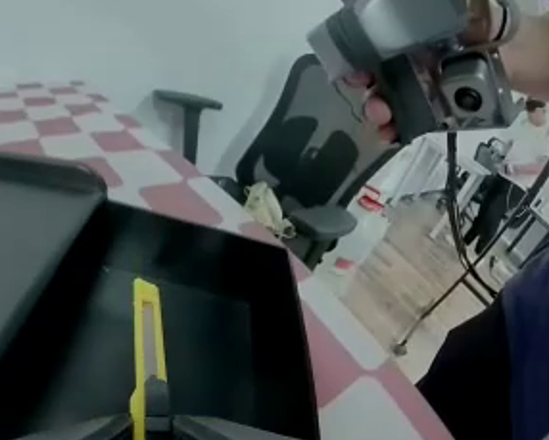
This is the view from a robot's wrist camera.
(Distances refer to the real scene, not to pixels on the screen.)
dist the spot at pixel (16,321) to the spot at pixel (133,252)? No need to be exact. 10 centimetres
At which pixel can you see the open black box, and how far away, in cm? (238,325), 18 centimetres
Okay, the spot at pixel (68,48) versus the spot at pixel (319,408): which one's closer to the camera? The spot at pixel (319,408)
